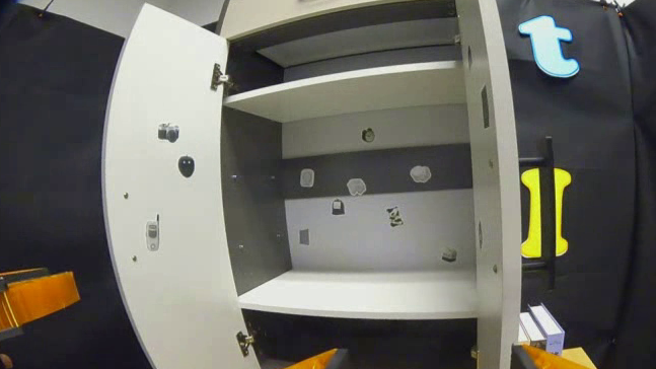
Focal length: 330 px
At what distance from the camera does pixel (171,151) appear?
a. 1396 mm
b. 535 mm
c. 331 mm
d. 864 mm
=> b
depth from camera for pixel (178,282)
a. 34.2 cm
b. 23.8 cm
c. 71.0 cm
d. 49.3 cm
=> d
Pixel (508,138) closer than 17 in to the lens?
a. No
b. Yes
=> b
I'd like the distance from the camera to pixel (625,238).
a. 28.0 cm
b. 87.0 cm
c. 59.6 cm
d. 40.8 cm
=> c
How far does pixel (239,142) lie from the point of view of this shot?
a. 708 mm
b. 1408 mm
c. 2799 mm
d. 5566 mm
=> a
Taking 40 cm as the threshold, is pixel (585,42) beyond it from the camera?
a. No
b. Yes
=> b
